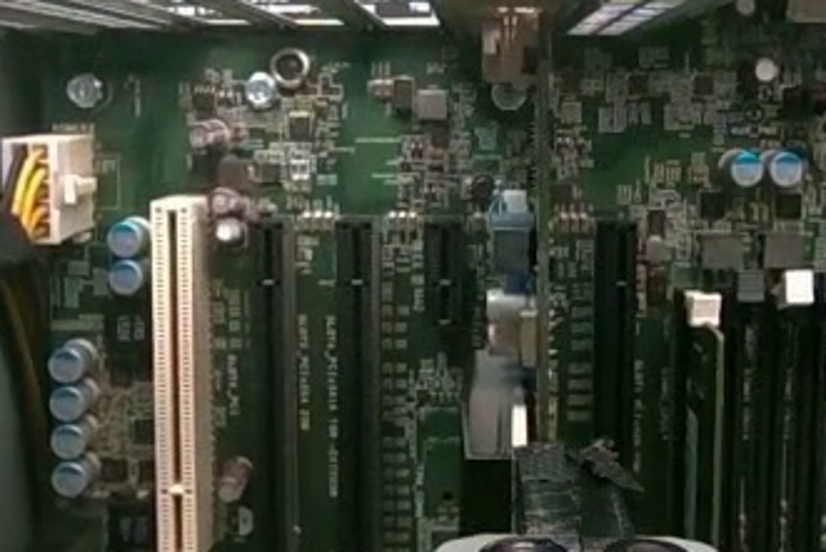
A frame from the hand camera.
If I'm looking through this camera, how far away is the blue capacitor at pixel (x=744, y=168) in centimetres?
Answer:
22.9 cm.
